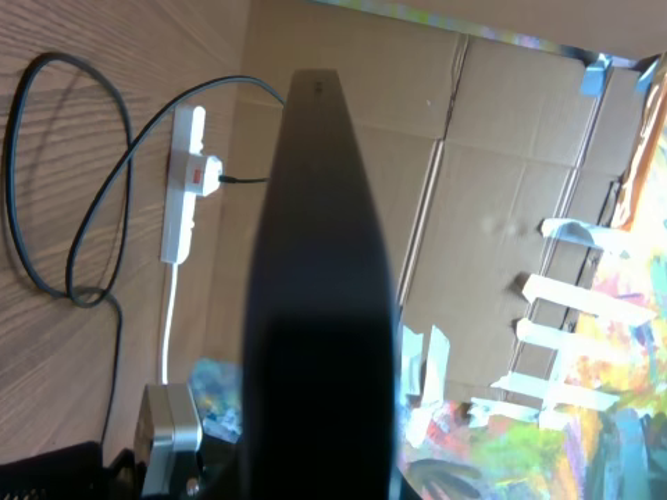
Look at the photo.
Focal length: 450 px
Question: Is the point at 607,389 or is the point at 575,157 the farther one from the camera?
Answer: The point at 607,389 lies farther out.

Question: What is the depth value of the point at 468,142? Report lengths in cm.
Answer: I'd estimate 96.8cm.

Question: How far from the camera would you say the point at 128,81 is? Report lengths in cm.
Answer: That's 39.3cm.

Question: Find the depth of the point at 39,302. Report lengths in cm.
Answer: 31.2cm or so.

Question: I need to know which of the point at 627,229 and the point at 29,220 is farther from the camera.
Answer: The point at 627,229, it's more distant.

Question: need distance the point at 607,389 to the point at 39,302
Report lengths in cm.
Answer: Straight line: 127.0cm.

